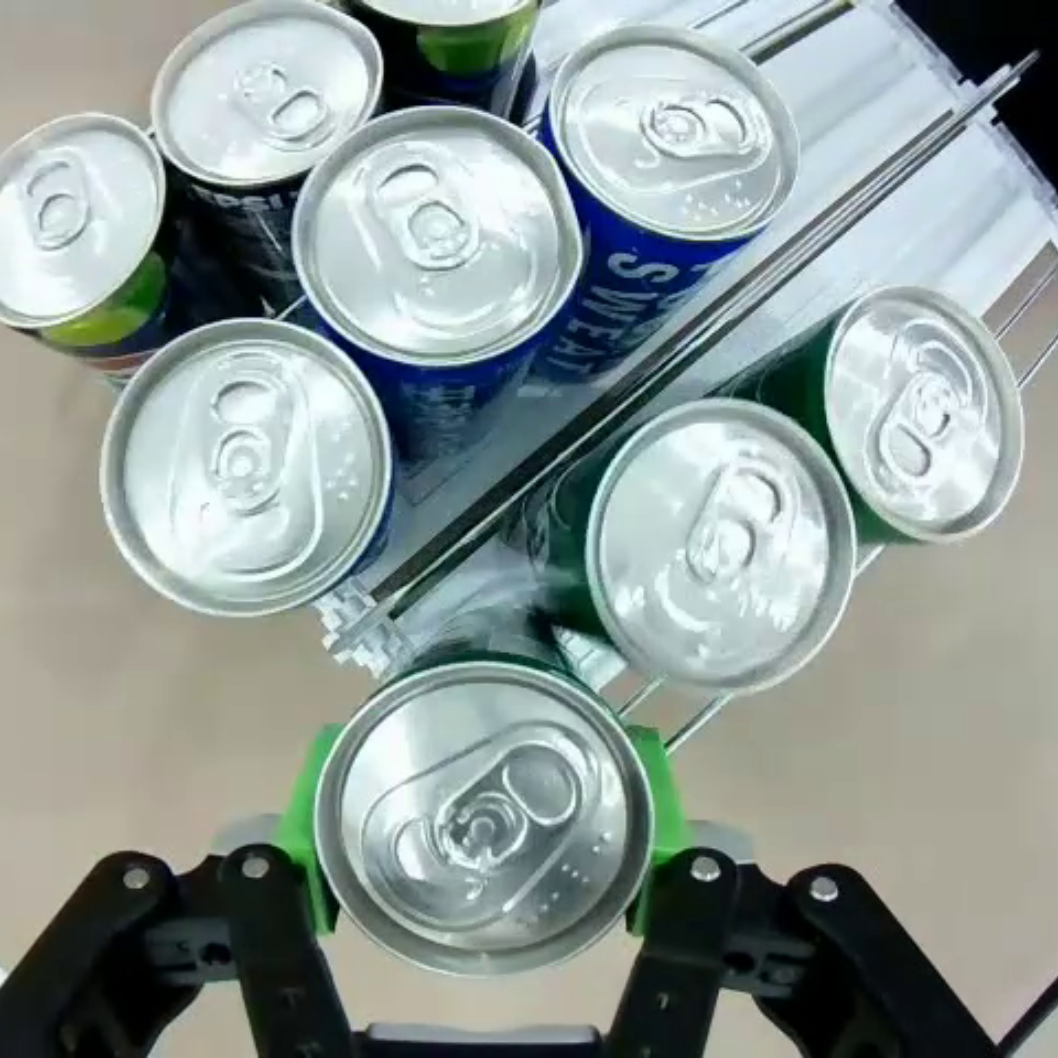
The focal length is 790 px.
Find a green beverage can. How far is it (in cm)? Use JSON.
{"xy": [697, 545], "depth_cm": 13.5}
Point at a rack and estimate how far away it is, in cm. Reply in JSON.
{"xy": [898, 133], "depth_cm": 28.0}
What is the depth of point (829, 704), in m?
0.281
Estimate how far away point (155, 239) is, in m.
0.147
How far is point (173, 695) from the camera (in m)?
0.271
